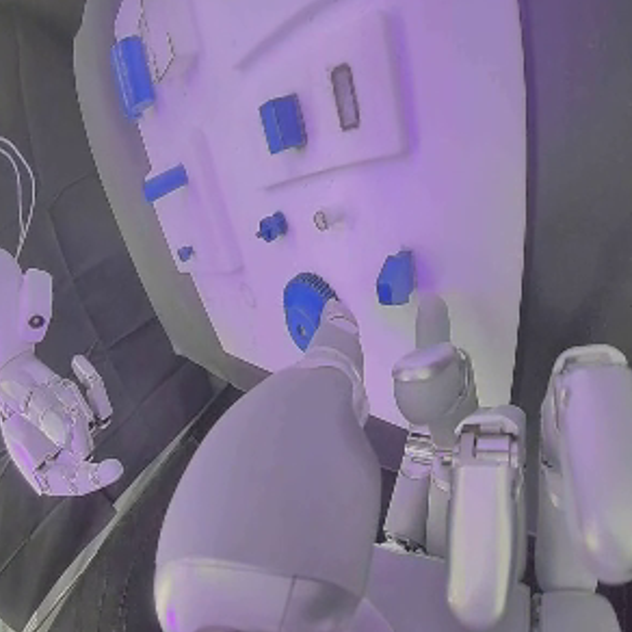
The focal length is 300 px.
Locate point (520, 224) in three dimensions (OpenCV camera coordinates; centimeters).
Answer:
(8.4, -3.5, 10.3)

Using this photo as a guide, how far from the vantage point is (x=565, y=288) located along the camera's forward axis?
0.100 m

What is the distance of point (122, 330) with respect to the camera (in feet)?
3.230

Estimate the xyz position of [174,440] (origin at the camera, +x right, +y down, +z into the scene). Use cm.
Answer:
(-64.1, 40.8, 118.5)

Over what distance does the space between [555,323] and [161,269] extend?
0.553 m

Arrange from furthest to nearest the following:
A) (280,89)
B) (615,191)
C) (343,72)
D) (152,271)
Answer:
(152,271)
(280,89)
(343,72)
(615,191)

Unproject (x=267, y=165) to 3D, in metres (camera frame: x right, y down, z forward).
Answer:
(-0.033, -0.079, 0.188)

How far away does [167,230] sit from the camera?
13.35 inches

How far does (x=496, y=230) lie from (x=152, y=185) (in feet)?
0.834

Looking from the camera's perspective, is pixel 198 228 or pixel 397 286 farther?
pixel 198 228

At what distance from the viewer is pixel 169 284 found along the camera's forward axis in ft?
1.611

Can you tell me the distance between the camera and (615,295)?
0.083m

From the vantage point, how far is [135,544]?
79.6 centimetres

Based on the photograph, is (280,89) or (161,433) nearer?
(280,89)

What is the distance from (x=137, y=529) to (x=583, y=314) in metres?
1.223

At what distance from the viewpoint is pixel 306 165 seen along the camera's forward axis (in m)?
0.164

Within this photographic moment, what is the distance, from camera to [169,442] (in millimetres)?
1193

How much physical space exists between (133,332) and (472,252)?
1.183 meters

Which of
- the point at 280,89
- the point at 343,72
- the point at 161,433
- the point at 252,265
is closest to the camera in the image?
the point at 343,72

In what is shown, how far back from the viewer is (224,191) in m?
0.245

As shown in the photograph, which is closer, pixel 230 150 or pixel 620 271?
pixel 620 271

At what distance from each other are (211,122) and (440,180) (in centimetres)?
18.4

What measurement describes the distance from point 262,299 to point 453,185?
0.199m
